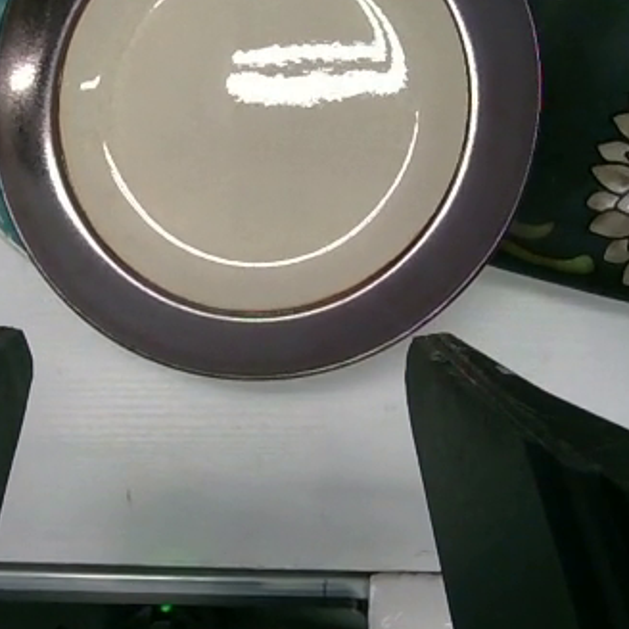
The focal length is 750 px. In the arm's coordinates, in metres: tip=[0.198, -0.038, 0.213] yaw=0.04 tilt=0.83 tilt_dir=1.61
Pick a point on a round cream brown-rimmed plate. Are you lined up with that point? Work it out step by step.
Round cream brown-rimmed plate: at (242, 93)
Going straight down, the gripper lands at: (230, 280)
Offset right in the picture ≈ 0.004 m
Offset up in the picture ≈ 0.079 m
Picture right, in the arm's axes = (cos(yaw), sin(yaw)) = (cos(0.04), sin(0.04)) = (0.999, 0.040)
Picture up, in the arm's axes = (-sin(yaw), cos(yaw)) = (-0.040, 0.999)
Move = offset right × picture right + offset up × picture up = 0.004 × (0.999, 0.040) + 0.079 × (-0.040, 0.999) = (0.001, 0.079) m
Goal = tip + move = (0.198, -0.038) + (0.001, 0.079) = (0.199, 0.041) m
Distance to move = √(0.001² + 0.079²) = 0.079 m
Lined up (within 0.02 m)? 0.079 ≥ 0.02, so no
